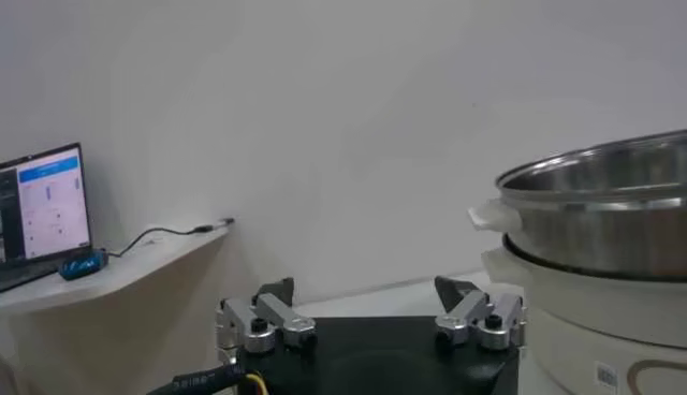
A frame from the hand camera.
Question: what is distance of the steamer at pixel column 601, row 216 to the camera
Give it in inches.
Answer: about 10.5 in

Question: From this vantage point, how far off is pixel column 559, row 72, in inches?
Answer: about 24.8 in

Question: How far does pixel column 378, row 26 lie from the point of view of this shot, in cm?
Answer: about 66.9 cm

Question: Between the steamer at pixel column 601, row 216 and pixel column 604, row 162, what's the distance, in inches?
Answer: about 9.9 in

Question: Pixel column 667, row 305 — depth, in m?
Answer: about 0.251 m

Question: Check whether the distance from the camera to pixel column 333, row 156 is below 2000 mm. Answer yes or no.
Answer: yes

